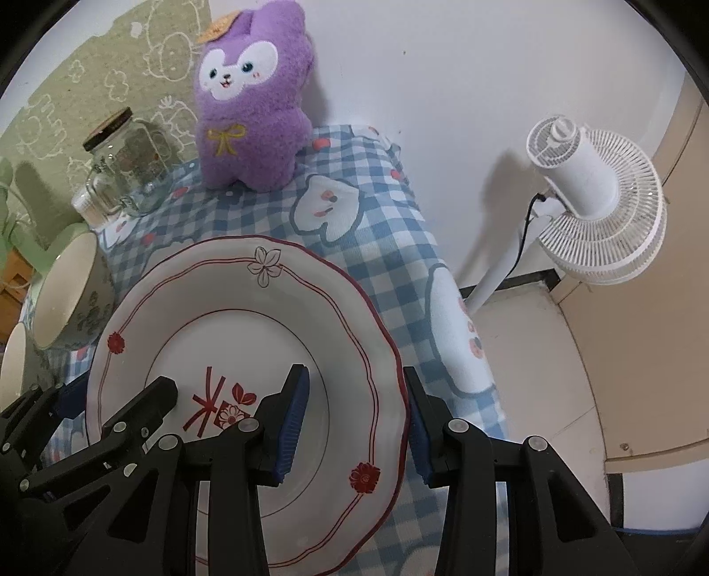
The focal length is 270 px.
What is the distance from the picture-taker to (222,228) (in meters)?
0.24

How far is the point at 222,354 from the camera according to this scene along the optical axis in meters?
0.13

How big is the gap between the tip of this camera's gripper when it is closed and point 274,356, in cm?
4.1

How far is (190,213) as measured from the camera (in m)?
0.25

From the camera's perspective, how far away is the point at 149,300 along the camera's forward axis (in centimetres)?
12.6

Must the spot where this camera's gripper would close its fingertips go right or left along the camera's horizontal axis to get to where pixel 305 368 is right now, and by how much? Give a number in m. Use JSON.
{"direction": "left", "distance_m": 0.022}

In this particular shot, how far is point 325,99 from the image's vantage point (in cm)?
28.6

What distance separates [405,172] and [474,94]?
0.19m

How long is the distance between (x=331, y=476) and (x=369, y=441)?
0.03 metres

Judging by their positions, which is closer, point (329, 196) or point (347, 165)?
point (329, 196)

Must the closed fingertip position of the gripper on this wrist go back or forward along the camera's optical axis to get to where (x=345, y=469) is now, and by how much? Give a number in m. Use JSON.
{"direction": "back", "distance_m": 0.037}

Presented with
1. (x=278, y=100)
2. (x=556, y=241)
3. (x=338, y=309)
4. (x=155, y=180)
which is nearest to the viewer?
(x=338, y=309)

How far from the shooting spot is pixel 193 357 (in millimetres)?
132

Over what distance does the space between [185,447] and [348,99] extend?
0.40 meters

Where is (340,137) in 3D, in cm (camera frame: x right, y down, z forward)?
(-1.4, -21.3, 30.2)

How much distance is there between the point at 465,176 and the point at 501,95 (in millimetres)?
186

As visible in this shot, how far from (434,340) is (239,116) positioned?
25.2 centimetres

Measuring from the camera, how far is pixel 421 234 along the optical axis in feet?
0.71

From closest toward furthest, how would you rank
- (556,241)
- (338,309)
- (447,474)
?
1. (447,474)
2. (338,309)
3. (556,241)

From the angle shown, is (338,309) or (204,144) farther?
(204,144)

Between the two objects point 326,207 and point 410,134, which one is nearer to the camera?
point 326,207

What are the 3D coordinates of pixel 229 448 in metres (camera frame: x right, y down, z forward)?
(-0.034, 0.040, 0.063)

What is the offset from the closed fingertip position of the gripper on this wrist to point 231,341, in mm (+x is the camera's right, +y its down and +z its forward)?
(-65, -17, 5)

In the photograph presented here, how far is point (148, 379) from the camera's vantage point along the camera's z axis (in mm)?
124

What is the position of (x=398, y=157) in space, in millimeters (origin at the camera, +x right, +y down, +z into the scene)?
(74, -236, 387)

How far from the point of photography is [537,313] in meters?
0.95

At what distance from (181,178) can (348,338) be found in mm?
349
